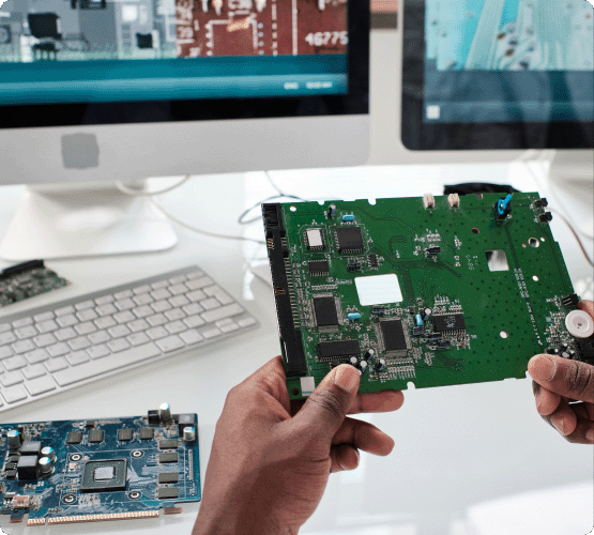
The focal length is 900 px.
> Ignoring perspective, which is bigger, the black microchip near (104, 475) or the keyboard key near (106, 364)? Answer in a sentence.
For the black microchip near (104, 475) versus the keyboard key near (106, 364), the larger object is the keyboard key.
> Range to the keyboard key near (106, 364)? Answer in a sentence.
From the lens, the keyboard key near (106, 364) is about 613 millimetres away.
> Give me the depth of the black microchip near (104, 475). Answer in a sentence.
The range from the camera to the black microchip near (104, 475) is 528 millimetres.
